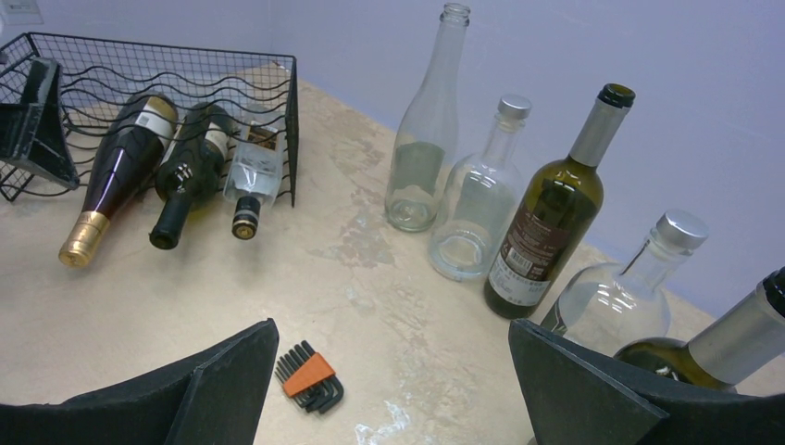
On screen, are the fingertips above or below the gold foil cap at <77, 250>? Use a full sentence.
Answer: In the camera image, the fingertips are below the gold foil cap at <77, 250>.
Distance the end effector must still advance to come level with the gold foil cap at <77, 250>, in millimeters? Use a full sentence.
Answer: The axial distance from the jaws to the gold foil cap at <77, 250> is 222 millimeters.
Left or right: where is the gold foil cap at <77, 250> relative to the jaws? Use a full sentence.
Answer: To center on the gold foil cap at <77, 250>, the arm must translate left.
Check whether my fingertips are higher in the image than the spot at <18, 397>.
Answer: Yes.
